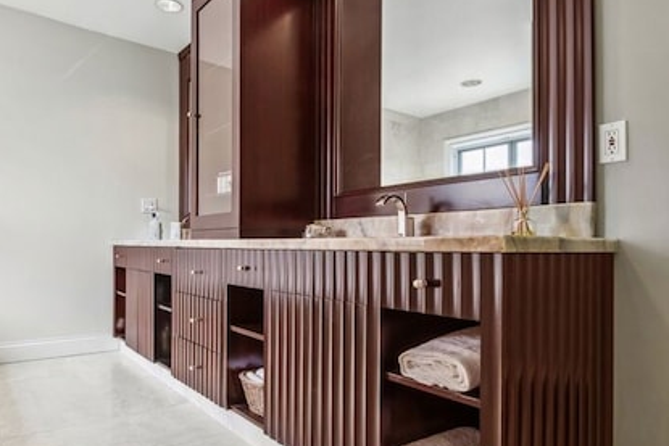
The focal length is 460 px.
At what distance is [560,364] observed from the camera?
118 centimetres

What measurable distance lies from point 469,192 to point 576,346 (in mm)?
643

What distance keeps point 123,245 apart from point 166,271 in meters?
0.88

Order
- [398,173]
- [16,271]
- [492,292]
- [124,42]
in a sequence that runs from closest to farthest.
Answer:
[492,292], [398,173], [16,271], [124,42]

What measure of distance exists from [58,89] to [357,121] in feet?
8.05

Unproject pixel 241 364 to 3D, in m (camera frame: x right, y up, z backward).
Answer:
(-0.42, -0.64, -1.98)

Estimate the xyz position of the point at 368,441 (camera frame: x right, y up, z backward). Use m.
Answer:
(0.09, -0.62, -1.25)

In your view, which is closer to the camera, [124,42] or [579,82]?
[579,82]

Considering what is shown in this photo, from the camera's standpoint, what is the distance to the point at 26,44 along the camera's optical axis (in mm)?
3189

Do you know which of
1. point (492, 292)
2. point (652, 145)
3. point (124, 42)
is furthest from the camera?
point (124, 42)

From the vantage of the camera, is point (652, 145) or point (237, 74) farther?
point (237, 74)

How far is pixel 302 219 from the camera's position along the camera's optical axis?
2337mm

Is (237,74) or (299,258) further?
(237,74)

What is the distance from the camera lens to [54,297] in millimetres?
3178

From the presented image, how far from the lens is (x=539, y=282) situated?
113cm

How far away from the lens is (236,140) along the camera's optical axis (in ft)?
7.18

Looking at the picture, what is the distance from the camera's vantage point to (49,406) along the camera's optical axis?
7.07 feet

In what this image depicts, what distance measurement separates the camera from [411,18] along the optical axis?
2048mm

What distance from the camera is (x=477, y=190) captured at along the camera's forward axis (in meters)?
1.67

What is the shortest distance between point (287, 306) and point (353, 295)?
331mm

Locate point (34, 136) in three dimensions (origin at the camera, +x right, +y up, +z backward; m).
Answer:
(-2.16, 0.62, -3.17)

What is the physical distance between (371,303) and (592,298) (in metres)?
0.58

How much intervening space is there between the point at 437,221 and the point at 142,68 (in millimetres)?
3026
